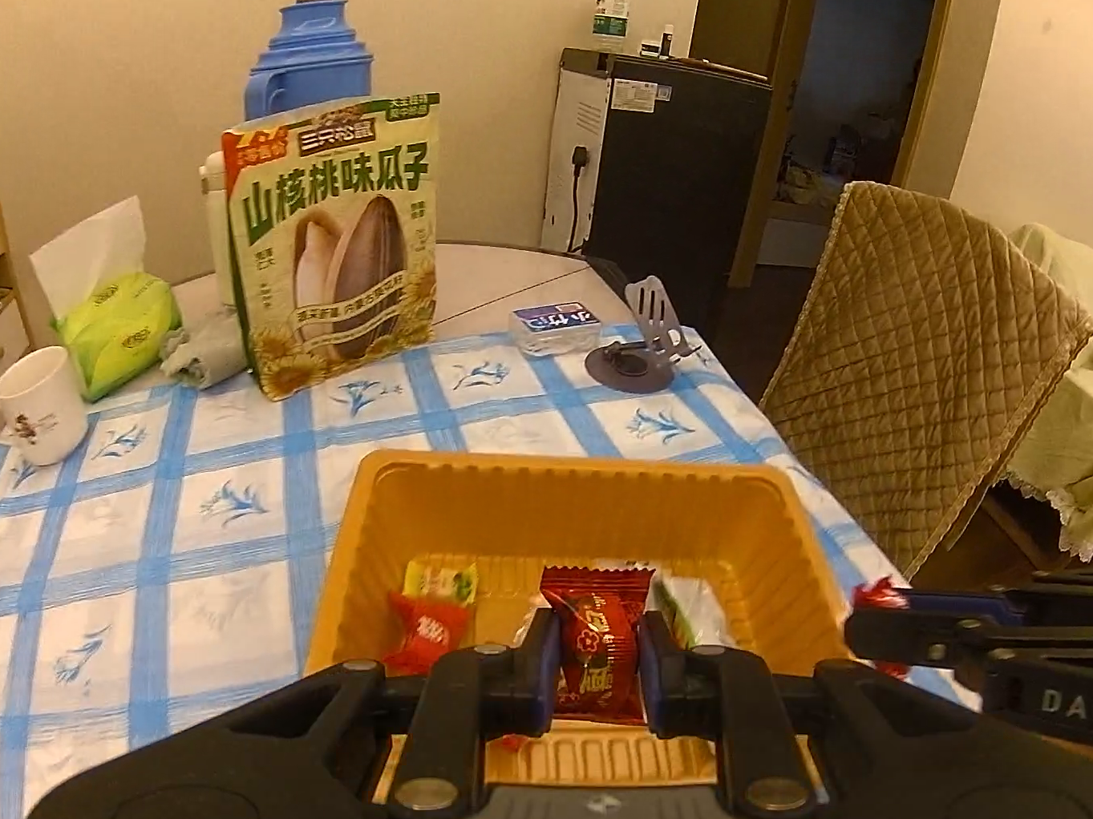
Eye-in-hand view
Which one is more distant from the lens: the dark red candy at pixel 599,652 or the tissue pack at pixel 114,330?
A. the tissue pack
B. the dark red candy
A.
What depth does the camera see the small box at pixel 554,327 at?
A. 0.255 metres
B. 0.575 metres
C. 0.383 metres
B.
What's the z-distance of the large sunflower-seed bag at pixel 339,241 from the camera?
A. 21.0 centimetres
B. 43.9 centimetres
B.
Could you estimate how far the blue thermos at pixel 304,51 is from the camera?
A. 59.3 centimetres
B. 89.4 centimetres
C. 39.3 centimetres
C.
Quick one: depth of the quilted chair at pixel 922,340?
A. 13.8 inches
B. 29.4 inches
B.
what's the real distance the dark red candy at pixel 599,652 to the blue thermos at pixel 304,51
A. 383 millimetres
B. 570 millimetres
B.
